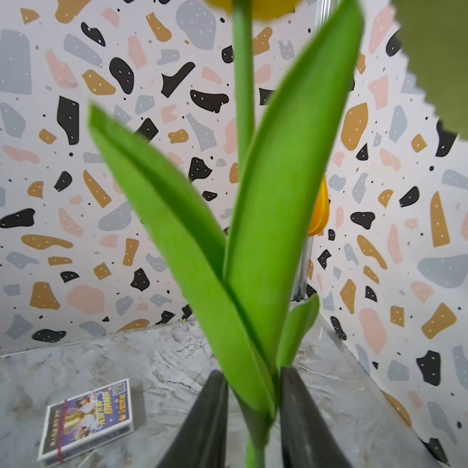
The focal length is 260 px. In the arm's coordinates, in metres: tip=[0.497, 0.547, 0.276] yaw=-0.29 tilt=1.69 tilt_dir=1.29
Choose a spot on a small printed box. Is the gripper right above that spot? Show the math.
Small printed box: pixel (93, 418)
Going straight down, the gripper lands: below the image
Error right in the image ≈ -0.175 m
Error up in the image ≈ 0.143 m
Image right, in the arm's axes = (cos(yaw), sin(yaw)) = (cos(-0.29), sin(-0.29)) = (0.958, -0.286)
Image up, in the arm's axes = (-sin(yaw), cos(yaw)) = (0.286, 0.958)
Move = error right · image right + error up · image up = -0.175 · (0.958, -0.286) + 0.143 · (0.286, 0.958) = (-0.127, 0.187) m
Goal = tip + move = (0.497, 0.547) + (-0.127, 0.187) = (0.370, 0.734) m
Distance to move = √((-0.127)² + 0.187²) = 0.226 m
Lined up (within 0.02 m)? 0.226 ≥ 0.02, so no
